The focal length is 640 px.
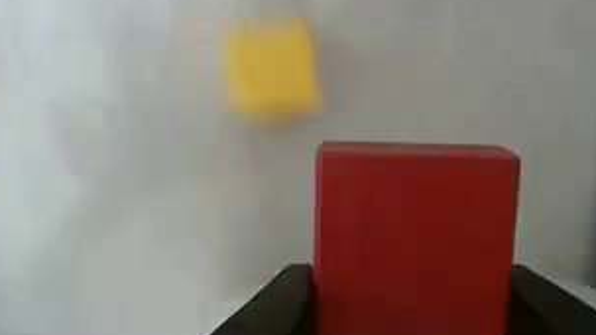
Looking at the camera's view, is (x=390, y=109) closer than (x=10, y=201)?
No

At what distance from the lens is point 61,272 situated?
0.842 ft

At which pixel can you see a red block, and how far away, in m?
(416, 324), 0.091 m

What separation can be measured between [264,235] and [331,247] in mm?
180

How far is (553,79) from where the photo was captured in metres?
0.286

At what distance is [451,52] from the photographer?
0.899 ft

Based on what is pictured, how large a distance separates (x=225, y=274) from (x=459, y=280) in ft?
0.622

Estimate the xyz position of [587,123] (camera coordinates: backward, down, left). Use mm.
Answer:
(-293, -21, -136)

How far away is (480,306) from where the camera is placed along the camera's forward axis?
0.091 metres

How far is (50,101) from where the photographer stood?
0.806 feet

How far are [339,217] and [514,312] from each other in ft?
0.094

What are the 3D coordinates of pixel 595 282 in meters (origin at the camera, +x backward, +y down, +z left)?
(-0.307, 0.057, -0.148)

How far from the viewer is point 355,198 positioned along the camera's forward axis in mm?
91

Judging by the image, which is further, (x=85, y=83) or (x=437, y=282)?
(x=85, y=83)

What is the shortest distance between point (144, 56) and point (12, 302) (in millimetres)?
110

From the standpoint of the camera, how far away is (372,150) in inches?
3.66

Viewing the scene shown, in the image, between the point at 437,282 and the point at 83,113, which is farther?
the point at 83,113

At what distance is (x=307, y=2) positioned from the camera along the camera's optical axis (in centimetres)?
25.9
